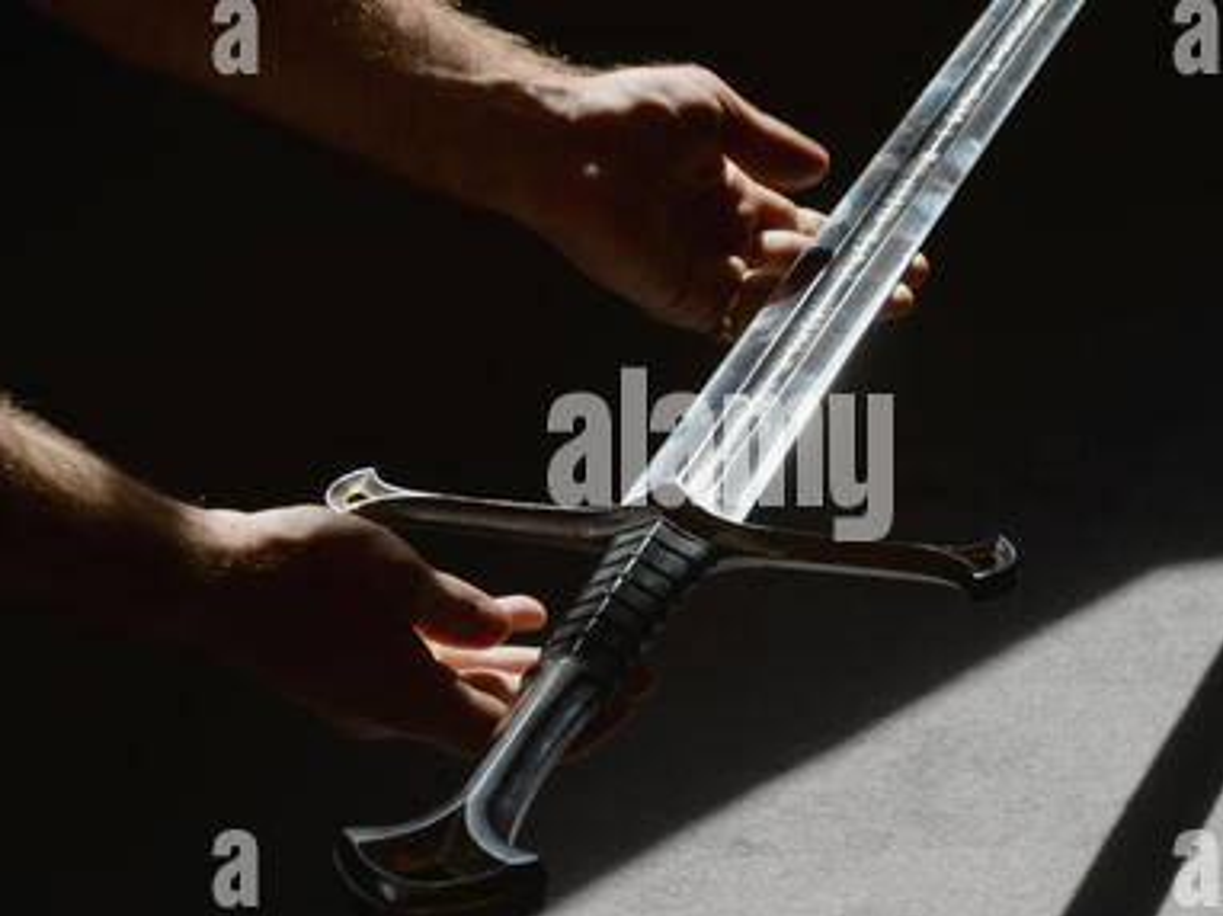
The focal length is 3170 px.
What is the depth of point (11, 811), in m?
1.593
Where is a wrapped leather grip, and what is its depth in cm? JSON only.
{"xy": [629, 600], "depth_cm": 130.0}
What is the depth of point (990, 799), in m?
1.589
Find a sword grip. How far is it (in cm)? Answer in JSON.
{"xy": [529, 744], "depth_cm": 123.0}
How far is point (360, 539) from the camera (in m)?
1.355
